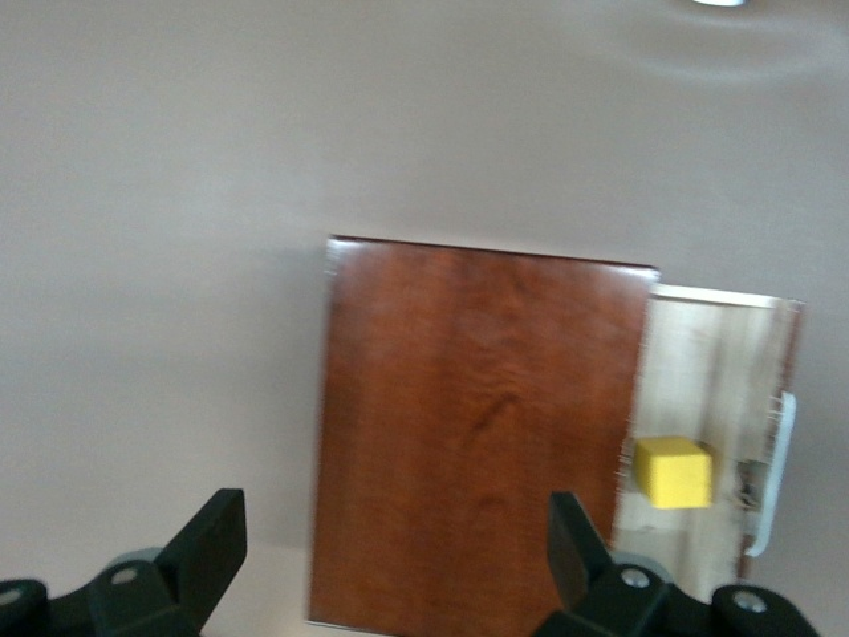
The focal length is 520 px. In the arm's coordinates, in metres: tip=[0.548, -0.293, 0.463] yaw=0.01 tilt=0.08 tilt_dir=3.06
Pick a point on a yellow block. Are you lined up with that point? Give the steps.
Yellow block: pixel (673, 470)
Going straight down, the gripper lands at: (441, 374)
Gap right in the image ≈ 0.206 m
Gap up in the image ≈ -0.099 m
Image right, in the arm's axes = (cos(yaw), sin(yaw)) = (cos(0.01), sin(0.01)) = (1.000, 0.010)
Image up, in the arm's axes = (-sin(yaw), cos(yaw)) = (-0.010, 1.000)
Move = gap right × image right + gap up × image up = 0.206 × (1.000, 0.010) + (-0.099) × (-0.010, 1.000) = (0.207, -0.097) m
New position = tip + move = (0.548, -0.293) + (0.207, -0.097) = (0.755, -0.390) m
Length of the move = √(0.207² + (-0.097)²) = 0.229 m
Lined up (within 0.02 m)? 0.229 ≥ 0.02, so no
